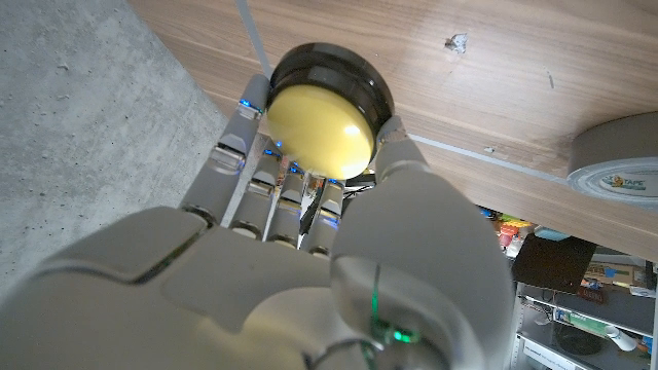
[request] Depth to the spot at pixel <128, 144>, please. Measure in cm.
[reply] around 44.3 centimeters
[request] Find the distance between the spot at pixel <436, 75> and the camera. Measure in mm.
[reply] around 294 millimeters
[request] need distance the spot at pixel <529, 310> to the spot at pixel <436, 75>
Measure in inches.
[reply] around 99.7 inches
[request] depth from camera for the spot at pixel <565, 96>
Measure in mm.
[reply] around 259 millimeters
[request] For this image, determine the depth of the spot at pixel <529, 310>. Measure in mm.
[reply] around 1933 millimeters
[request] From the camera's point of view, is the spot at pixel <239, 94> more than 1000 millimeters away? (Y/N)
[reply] N
